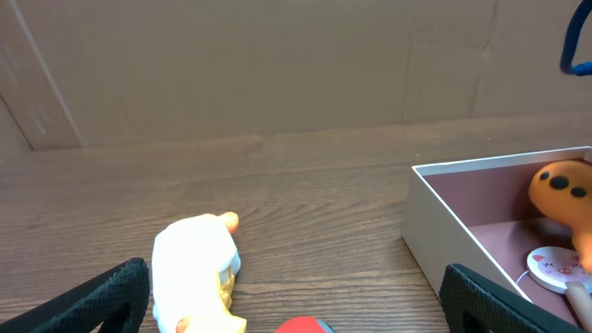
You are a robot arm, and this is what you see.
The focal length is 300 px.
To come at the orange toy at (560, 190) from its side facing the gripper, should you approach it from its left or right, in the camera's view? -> left
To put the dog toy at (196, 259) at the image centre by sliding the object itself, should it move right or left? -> right
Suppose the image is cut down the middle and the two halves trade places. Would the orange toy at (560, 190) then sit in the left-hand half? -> yes
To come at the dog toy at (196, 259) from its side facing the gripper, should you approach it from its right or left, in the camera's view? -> right
